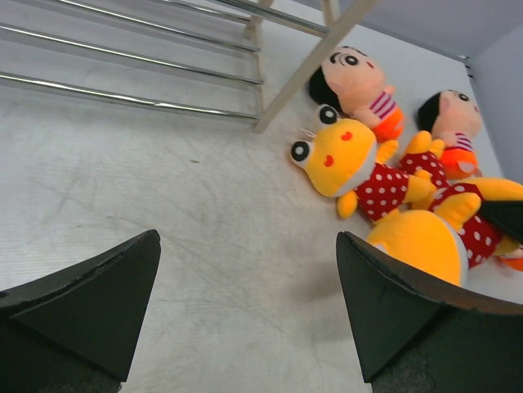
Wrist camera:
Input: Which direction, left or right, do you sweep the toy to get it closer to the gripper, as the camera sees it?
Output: left
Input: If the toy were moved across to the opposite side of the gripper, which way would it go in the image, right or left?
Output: left
